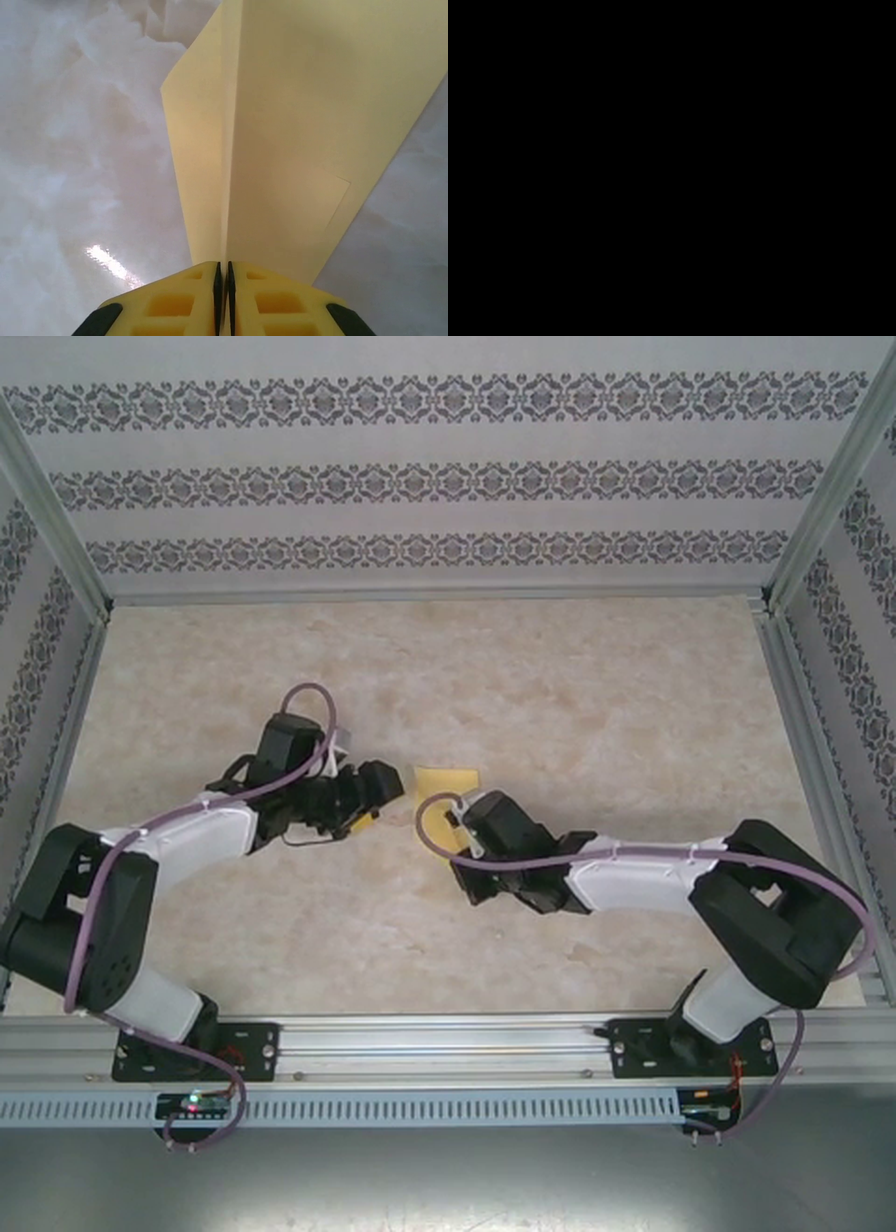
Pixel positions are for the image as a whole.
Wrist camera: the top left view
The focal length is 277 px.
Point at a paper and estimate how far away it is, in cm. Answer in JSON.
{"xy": [294, 140], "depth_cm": 10.6}
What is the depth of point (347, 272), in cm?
9.9
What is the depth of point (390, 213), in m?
0.10
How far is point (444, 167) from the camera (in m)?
0.10
